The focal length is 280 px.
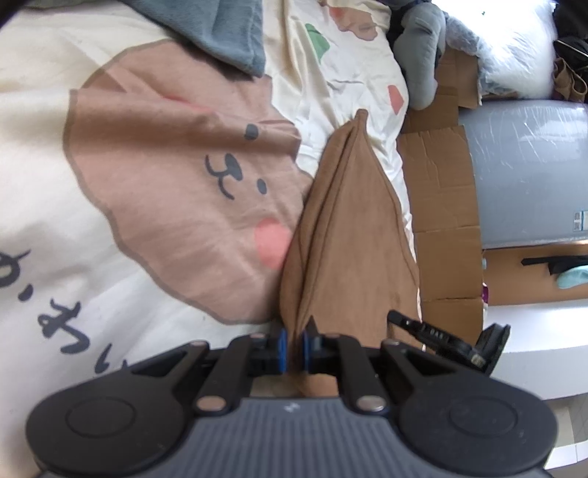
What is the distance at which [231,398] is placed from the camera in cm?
6.2

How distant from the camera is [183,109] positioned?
0.100 meters

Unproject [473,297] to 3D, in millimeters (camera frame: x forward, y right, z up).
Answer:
(677, 553, -109)

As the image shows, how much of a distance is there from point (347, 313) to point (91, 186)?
8.55 inches

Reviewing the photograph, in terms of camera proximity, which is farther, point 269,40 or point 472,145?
point 472,145

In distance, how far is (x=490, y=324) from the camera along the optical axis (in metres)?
0.786

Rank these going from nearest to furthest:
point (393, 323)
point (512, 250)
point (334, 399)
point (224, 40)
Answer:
point (334, 399)
point (224, 40)
point (393, 323)
point (512, 250)

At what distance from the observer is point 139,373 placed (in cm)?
7.2

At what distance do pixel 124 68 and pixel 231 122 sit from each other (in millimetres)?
65

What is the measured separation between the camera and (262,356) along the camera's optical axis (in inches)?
3.83

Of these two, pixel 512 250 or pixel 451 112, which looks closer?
pixel 451 112

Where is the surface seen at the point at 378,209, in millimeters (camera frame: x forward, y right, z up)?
(329, 112, 68)

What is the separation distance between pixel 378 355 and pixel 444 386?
3.2cm

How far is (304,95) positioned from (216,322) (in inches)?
8.31

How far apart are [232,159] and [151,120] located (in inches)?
2.41

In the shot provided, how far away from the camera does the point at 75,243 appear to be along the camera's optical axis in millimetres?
72

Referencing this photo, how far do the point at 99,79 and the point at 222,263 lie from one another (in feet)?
0.372

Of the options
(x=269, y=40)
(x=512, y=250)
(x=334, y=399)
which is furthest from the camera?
(x=512, y=250)

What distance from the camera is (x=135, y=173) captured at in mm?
94

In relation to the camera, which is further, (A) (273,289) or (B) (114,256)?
(A) (273,289)

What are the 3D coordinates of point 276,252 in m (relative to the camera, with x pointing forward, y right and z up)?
(0.183, -0.010, 0.006)

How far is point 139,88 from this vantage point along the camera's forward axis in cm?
9.1

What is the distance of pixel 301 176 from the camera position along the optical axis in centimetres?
21.5
